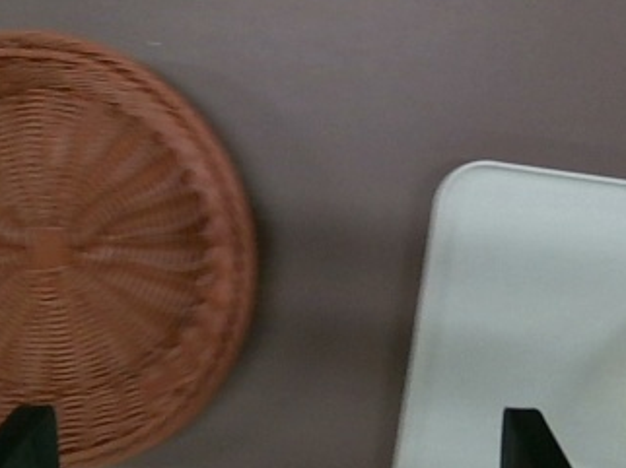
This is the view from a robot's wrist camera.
How much lateral travel brings the tool tip in line with the round reddish-brown basket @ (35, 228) (m)? Return JSON. Count right as positive.
=> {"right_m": -0.201}
Quick check: fingertips to the round reddish-brown basket, along the approach axis, how far (m)? Return JSON.
=> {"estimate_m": 0.365}
